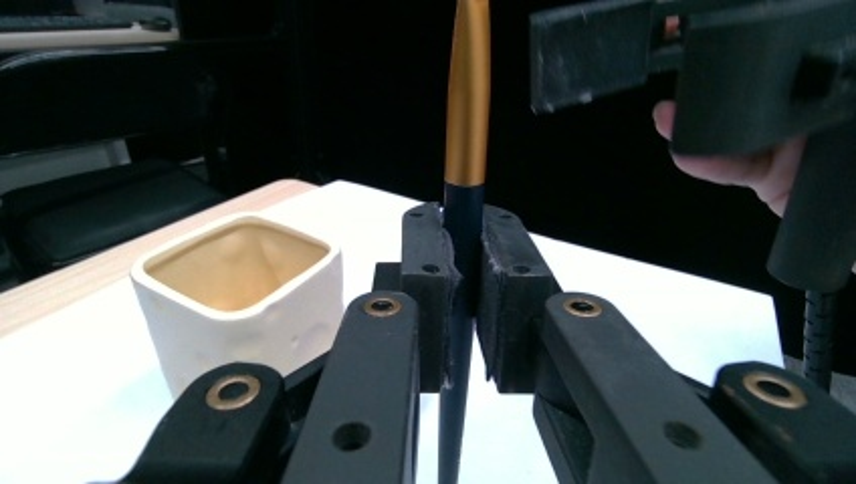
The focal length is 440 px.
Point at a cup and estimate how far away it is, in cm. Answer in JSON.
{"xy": [239, 283], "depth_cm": 27.1}
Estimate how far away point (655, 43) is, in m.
0.13
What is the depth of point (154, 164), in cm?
118.3
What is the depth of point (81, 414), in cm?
26.2
